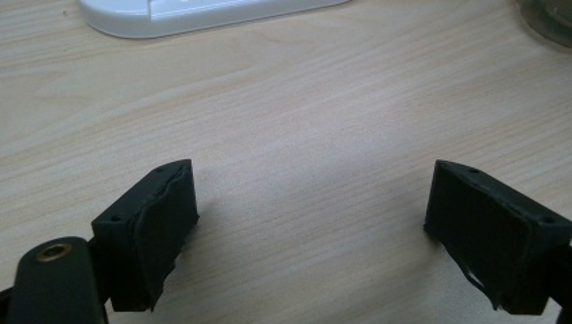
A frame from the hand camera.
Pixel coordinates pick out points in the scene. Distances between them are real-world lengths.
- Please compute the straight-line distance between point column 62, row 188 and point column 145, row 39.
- about 3.2 inches
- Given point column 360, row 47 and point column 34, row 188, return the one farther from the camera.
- point column 360, row 47
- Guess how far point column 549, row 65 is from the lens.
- about 5.5 inches
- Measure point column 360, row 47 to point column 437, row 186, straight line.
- about 3.5 inches
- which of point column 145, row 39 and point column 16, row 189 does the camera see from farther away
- point column 145, row 39
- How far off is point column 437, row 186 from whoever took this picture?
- about 3.3 inches
